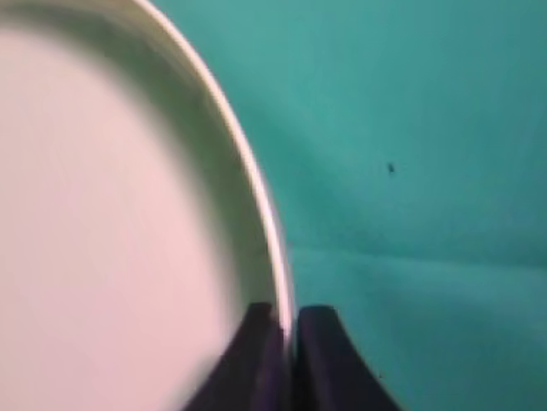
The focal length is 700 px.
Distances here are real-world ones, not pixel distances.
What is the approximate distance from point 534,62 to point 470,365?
0.441ft

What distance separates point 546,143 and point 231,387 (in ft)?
0.831

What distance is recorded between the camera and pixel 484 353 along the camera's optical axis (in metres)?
0.306

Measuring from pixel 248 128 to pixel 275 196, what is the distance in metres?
0.031

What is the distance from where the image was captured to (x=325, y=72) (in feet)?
0.969

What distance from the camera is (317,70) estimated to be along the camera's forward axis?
295 mm

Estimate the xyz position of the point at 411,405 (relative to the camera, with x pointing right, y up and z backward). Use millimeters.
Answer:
(59, -84, -305)

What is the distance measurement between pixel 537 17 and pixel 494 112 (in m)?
0.046

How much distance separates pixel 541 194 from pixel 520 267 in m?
0.033

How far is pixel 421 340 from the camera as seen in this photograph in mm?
304

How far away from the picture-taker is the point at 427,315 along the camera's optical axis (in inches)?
11.97

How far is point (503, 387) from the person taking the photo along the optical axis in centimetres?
30.8

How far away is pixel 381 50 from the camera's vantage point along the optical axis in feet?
0.974

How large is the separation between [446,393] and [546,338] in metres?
0.050

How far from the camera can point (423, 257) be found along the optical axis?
30.3 centimetres

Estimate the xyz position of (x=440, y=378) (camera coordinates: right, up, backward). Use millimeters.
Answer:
(71, -73, -306)

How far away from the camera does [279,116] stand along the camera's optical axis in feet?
0.967

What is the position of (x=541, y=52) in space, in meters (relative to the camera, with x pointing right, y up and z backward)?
(0.118, 0.067, -0.302)
